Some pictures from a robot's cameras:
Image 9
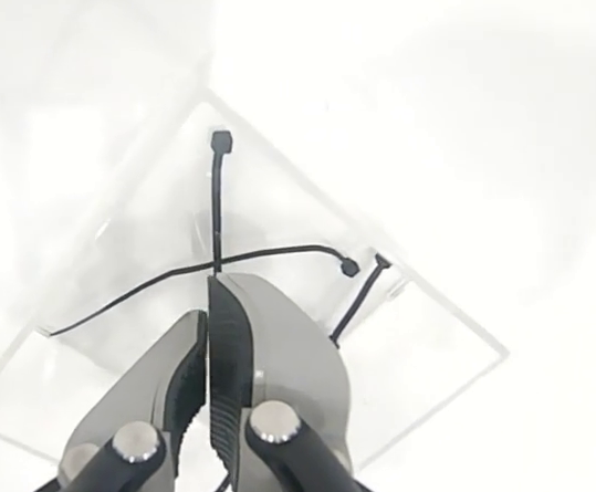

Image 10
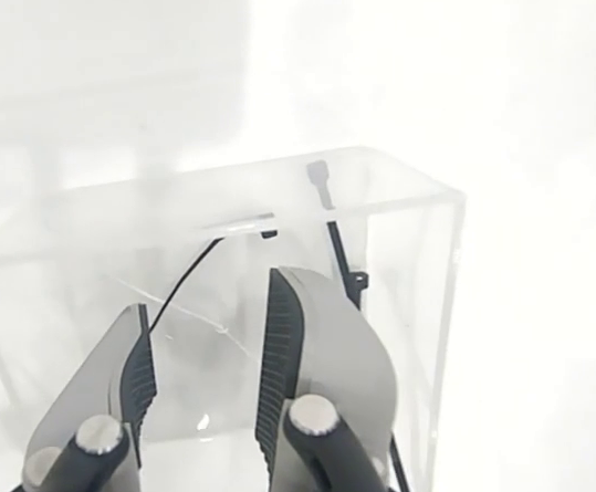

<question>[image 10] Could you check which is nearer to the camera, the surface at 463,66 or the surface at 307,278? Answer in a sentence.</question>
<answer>Between the surface at 463,66 and the surface at 307,278, the one closer to the camera is the surface at 307,278.</answer>
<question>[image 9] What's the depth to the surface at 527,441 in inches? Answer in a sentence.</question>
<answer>The distance from the camera to the surface at 527,441 is 7.9 inches.</answer>
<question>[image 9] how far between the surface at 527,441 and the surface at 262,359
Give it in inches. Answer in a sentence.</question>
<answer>The direct distance between the surface at 527,441 and the surface at 262,359 works out to 5.9 inches.</answer>
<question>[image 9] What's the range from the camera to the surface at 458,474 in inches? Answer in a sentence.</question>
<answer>The distance from the camera to the surface at 458,474 comes out to 8.0 inches.</answer>
